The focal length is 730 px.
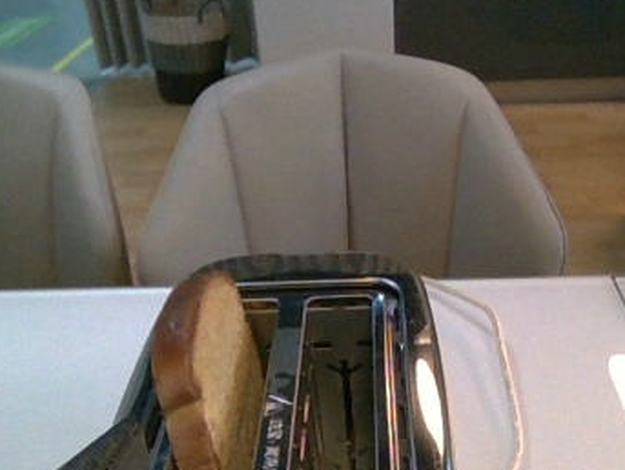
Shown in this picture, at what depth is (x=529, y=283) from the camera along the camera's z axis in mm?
738

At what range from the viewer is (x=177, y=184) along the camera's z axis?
33.67 inches

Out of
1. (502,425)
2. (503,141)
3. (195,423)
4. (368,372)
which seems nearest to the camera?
(195,423)

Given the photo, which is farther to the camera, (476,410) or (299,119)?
(299,119)

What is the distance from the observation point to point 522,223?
32.40 inches

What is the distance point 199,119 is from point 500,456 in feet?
1.78

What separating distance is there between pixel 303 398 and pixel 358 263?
4.38 inches

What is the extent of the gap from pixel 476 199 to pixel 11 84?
23.48 inches

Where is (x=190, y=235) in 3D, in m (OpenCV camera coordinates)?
(-0.137, 0.002, 0.846)

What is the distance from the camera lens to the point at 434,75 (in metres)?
0.88

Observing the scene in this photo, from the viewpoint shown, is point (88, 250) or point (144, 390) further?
point (88, 250)

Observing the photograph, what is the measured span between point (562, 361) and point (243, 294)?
341 mm

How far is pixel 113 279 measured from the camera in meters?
0.90

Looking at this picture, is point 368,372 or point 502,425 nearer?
point 368,372

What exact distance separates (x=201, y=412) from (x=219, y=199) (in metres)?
0.59

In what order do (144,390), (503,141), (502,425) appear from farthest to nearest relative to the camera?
1. (503,141)
2. (502,425)
3. (144,390)

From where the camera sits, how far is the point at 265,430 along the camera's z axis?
31.4 centimetres

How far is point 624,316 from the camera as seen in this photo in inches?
26.56

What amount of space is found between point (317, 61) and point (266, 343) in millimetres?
578

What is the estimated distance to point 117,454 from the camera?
0.09 m

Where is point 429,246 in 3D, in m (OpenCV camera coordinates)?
(0.147, 0.015, 0.901)

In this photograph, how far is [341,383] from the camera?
430 millimetres

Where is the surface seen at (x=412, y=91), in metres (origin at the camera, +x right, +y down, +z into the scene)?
(0.122, -0.172, 0.883)
